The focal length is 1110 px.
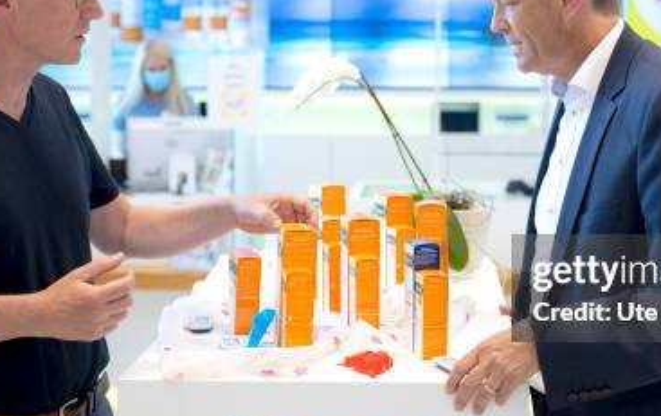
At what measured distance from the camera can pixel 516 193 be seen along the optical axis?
5370 mm

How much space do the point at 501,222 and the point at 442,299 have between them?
119 inches

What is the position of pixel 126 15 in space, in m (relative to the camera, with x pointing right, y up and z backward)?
(-1.33, 1.26, -7.34)

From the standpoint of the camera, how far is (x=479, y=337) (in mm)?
2136

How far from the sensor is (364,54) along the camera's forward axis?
726 cm

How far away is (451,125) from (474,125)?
13cm

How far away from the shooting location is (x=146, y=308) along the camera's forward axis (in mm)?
5302

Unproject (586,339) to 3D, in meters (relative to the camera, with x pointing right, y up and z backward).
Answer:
(0.40, -0.21, -1.74)

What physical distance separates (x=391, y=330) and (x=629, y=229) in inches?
23.5

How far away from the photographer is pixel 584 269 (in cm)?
181

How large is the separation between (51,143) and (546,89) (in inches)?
151

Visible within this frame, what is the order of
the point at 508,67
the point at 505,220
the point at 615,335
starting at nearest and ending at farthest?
the point at 615,335 → the point at 505,220 → the point at 508,67

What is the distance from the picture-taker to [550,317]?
180 cm

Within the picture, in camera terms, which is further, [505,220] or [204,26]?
[204,26]

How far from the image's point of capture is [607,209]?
177 centimetres

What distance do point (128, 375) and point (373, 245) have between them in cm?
59

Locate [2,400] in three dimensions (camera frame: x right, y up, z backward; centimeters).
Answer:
(-56, -33, -196)

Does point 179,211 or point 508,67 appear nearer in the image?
point 179,211

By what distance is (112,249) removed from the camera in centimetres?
245

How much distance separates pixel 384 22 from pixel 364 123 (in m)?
0.67

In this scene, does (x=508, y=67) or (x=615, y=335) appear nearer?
(x=615, y=335)

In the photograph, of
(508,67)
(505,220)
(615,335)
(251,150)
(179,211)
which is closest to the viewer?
(615,335)

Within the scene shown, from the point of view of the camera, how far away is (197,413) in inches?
74.7
